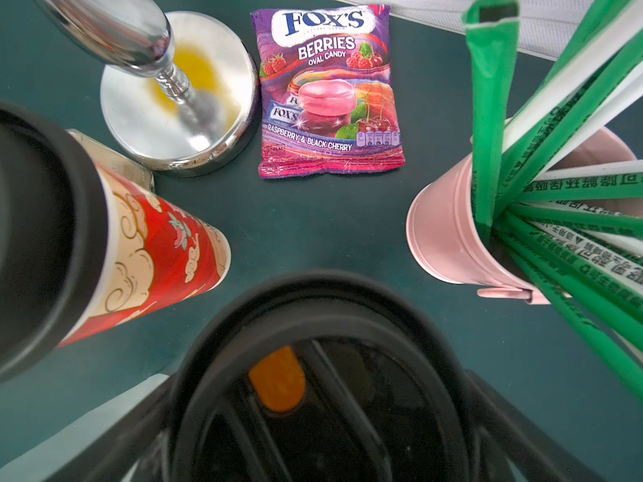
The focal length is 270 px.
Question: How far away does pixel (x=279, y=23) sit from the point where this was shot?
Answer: about 0.249 meters

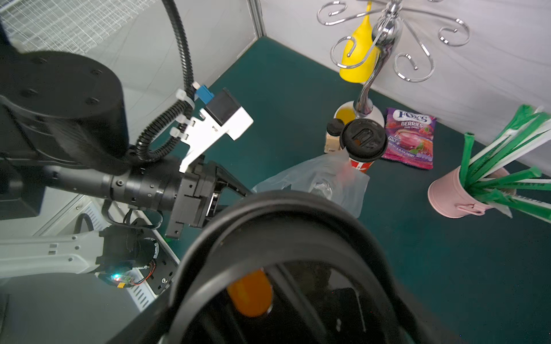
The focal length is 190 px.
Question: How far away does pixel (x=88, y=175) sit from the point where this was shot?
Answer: about 0.178 meters

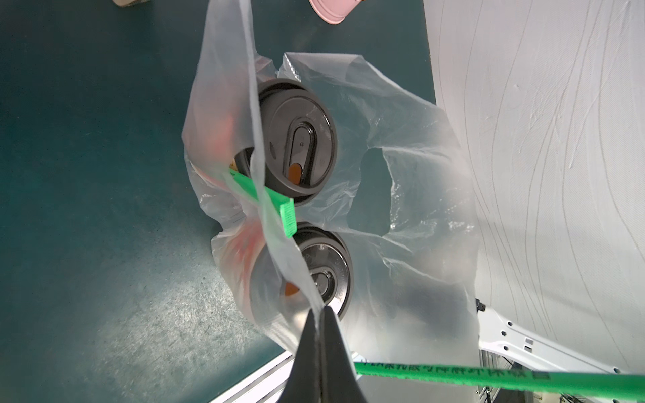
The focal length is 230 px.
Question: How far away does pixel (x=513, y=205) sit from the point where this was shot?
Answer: about 0.549 meters

